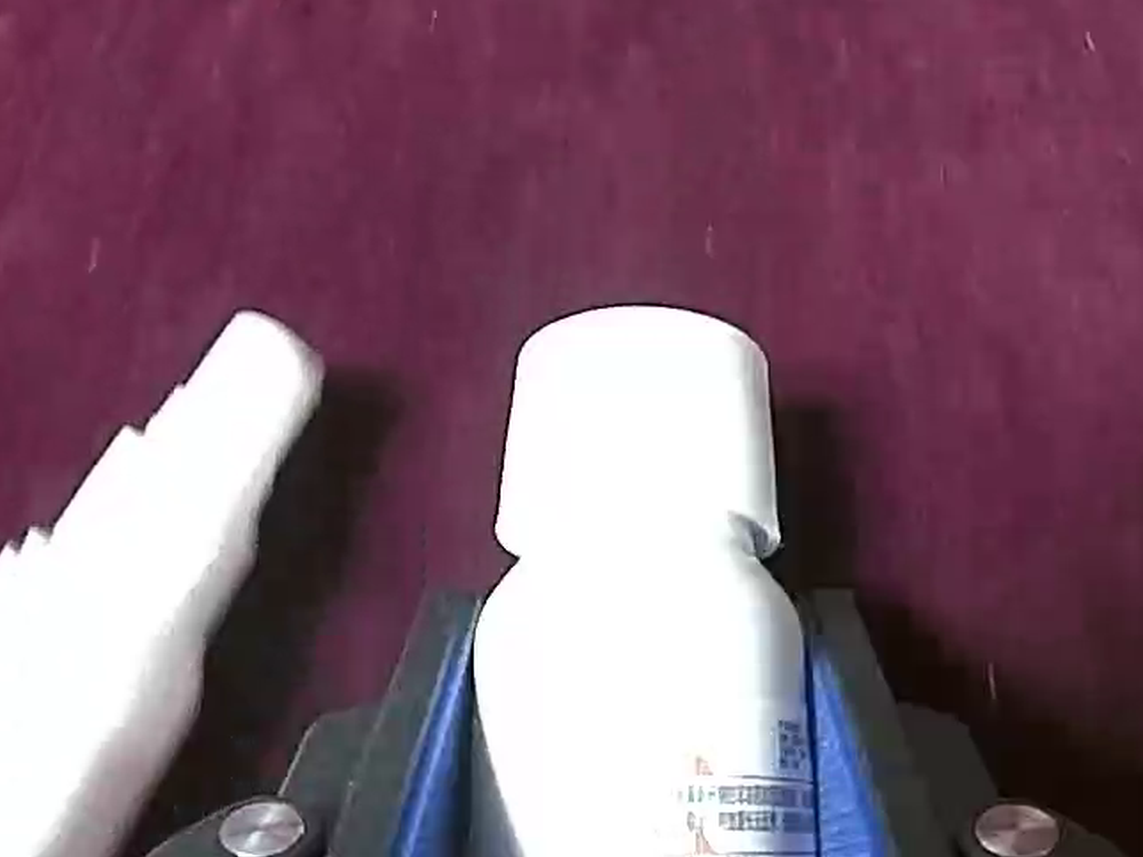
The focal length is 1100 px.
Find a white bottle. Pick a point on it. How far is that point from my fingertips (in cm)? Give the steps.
Where the fingertips would meet: pixel (638, 658), depth ≈ 12.9 cm
White bottle: pixel (641, 809), depth ≈ 8.9 cm
Ahead = object depth - fingertip depth = 8.9 - 12.9 = -4.0 cm
Right of the fingertips ≈ 0.0 cm
Down from the fingertips ≈ 0.3 cm
Total distance = √(ahead² + right² + down²) = √((-4.0)² + 0.0² + 0.3²) = 4.0 cm
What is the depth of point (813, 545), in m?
0.14
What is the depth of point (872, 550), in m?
0.14
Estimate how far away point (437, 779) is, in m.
0.09
